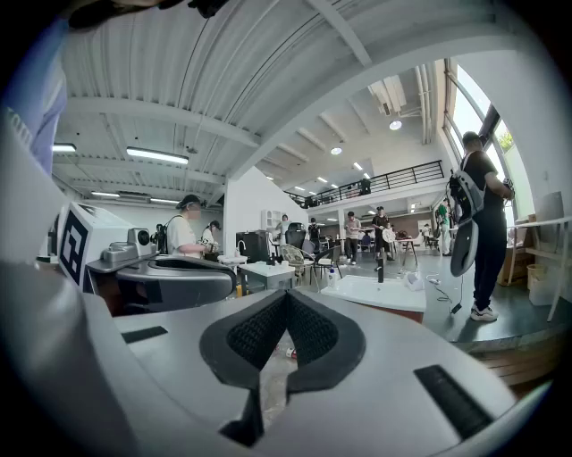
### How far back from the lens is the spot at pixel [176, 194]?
Somewhere near 403.3 cm.

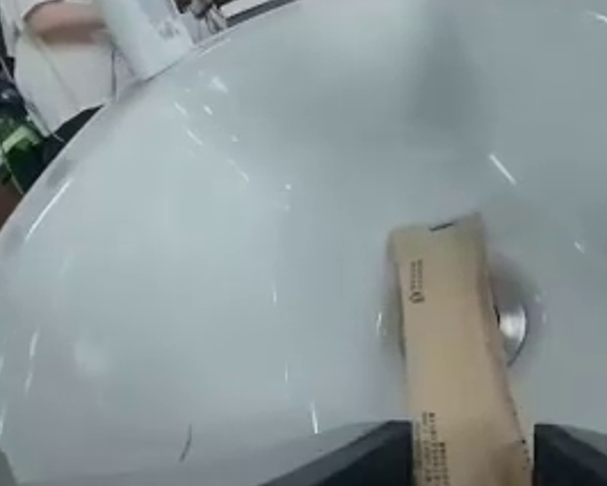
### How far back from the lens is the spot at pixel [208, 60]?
Somewhere near 25.6 cm.

